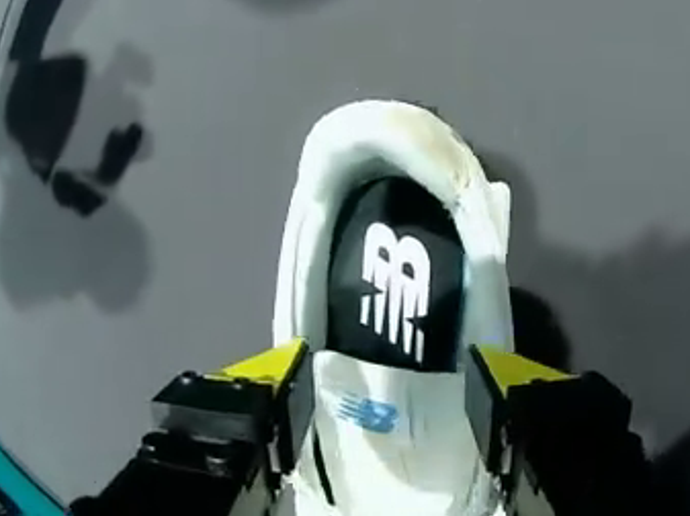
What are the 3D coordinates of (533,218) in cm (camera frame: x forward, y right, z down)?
(20.8, 9.7, -1.9)

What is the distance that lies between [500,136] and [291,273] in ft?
0.44

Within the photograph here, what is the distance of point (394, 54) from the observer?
9.11 inches

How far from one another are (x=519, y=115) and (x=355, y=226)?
11.1 centimetres

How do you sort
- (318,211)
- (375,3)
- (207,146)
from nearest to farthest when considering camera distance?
(318,211), (375,3), (207,146)

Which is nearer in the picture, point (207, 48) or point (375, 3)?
point (375, 3)

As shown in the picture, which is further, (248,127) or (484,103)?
(248,127)

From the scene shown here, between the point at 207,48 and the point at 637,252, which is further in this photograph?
the point at 207,48

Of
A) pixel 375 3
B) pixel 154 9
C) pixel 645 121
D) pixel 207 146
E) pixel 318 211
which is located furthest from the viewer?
pixel 154 9

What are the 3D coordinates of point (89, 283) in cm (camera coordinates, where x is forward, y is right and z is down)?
(29.2, -19.7, 2.7)

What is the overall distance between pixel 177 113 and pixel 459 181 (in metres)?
0.23

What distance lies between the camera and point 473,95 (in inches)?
8.58

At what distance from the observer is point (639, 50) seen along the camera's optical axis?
0.620 ft

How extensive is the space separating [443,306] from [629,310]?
0.353ft

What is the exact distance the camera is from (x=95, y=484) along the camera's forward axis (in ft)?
0.96

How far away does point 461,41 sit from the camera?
220mm

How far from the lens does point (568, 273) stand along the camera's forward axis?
20.3 centimetres

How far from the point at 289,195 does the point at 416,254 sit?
9.5 centimetres

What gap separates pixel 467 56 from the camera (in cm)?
21.9

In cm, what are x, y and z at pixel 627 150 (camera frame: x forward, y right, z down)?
(19.3, 15.2, -5.4)

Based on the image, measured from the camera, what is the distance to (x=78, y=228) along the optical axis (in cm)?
29.7

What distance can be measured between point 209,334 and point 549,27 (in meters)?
0.28

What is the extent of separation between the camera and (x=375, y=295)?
0.19 m
